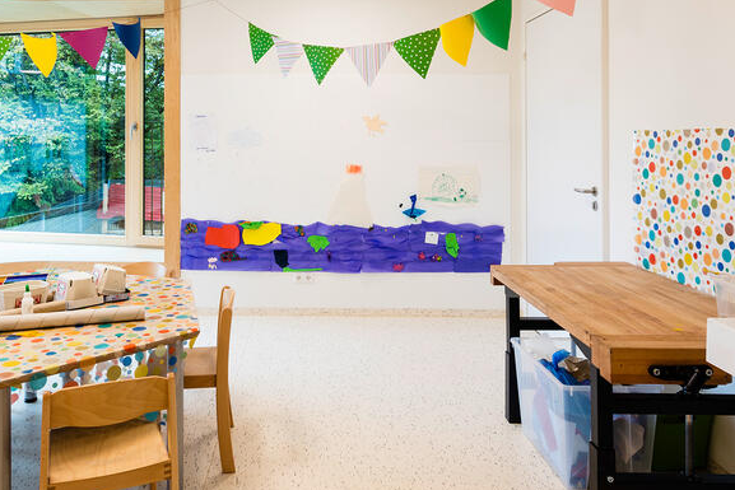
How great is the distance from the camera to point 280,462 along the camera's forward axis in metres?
2.47

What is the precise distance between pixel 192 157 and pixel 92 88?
1065mm

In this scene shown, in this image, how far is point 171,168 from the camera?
415cm

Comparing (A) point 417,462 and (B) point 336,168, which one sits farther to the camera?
(B) point 336,168

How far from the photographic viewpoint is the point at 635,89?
2765mm

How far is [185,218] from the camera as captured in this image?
13.8 ft

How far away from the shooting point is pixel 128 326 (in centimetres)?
204

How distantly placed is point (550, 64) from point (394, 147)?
3.90 ft

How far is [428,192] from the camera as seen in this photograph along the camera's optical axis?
14.2 ft

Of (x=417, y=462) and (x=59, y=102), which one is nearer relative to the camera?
(x=417, y=462)

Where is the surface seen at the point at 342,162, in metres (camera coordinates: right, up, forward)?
(-0.21, 0.63, 4.24)

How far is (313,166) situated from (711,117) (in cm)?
254

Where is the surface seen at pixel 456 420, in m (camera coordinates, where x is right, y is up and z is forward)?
(0.37, -0.75, 2.93)

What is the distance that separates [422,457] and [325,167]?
223 centimetres

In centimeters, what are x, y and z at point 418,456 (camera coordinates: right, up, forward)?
(17, -81, 260)

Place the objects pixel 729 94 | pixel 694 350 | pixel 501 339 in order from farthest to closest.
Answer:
pixel 501 339, pixel 729 94, pixel 694 350

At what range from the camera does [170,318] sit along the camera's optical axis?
2.13 m

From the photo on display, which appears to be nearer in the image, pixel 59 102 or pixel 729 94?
pixel 729 94

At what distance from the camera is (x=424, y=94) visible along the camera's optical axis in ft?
13.7

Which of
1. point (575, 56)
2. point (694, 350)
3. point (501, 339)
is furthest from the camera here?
point (501, 339)

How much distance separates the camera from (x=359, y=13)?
4.05 metres

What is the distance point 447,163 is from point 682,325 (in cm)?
247

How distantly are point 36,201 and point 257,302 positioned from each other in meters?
2.04
